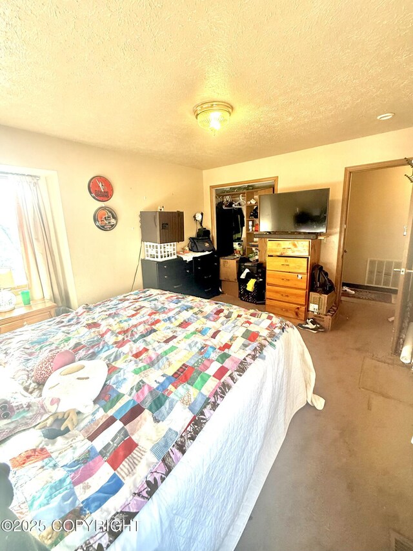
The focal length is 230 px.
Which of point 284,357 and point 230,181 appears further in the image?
point 230,181

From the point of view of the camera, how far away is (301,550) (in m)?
1.06

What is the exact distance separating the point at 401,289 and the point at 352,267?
2.36 metres

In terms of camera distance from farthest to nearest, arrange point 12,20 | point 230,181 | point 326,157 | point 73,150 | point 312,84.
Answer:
point 230,181 > point 326,157 > point 73,150 > point 312,84 > point 12,20

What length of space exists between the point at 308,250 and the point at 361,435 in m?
2.07

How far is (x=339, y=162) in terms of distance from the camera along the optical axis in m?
3.11

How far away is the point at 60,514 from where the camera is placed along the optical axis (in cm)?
62

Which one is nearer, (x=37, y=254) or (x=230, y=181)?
(x=37, y=254)

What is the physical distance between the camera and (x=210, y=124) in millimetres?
2008

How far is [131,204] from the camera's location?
3.25 meters

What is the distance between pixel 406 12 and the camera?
1.09m

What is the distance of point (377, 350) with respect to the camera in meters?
2.57

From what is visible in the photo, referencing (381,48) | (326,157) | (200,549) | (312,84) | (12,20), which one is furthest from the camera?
(326,157)

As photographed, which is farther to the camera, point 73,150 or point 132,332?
point 73,150

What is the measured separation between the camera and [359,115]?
7.15 ft

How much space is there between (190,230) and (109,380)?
351 cm

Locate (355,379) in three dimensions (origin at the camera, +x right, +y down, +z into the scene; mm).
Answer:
(1408, 976, 2145)

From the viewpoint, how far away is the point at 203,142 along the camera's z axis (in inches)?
109

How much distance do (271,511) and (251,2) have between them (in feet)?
8.20

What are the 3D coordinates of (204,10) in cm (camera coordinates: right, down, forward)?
(-1, -122, 105)

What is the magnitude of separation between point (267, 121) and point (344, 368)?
2.58 metres

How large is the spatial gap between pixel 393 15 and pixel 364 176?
362 centimetres

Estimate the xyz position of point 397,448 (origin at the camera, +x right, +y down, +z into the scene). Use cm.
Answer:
(127, 115, 151)
